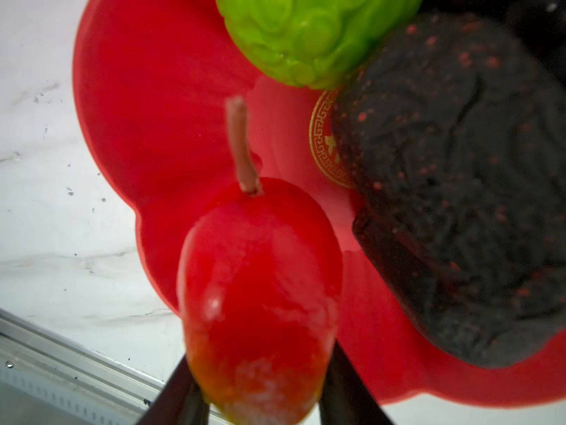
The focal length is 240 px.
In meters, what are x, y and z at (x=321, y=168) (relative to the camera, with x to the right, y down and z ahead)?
(0.021, -0.024, 0.140)

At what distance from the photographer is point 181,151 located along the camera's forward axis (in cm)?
11.9

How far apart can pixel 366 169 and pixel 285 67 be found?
39mm

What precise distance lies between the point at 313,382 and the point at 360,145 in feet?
0.201

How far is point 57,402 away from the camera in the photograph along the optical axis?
10.84 inches

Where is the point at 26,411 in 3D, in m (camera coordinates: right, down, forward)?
(-0.336, 0.243, 0.291)

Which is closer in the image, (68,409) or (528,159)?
(528,159)

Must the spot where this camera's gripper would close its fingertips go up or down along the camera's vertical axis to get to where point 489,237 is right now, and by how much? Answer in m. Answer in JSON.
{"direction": "up", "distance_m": 0.042}

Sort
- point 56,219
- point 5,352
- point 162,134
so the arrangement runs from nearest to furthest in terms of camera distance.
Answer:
point 162,134 < point 56,219 < point 5,352

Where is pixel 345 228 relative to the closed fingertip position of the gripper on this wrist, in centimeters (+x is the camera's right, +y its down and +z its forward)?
(4.5, -3.9, 5.4)

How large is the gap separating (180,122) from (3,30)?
0.141m

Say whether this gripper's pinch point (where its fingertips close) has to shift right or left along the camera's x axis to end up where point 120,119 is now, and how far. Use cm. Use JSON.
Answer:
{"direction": "left", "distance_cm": 6.5}

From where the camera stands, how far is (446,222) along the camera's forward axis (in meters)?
0.064

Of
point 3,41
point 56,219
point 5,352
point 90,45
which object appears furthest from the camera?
point 5,352

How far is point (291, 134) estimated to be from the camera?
0.136 metres

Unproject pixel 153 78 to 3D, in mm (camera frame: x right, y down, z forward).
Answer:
(-59, -57, 102)

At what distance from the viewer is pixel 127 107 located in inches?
3.93

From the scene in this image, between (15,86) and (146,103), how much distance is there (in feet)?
0.421

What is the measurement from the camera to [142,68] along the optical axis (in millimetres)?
97

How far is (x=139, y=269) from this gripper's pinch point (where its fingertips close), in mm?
143

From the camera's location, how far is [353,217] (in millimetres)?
147

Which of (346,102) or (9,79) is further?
(9,79)

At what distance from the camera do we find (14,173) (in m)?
0.167

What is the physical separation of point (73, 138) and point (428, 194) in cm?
20.8

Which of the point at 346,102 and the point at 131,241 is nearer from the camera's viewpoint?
the point at 346,102

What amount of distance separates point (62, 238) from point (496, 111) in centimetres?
26.8

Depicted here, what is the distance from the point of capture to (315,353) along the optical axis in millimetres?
65
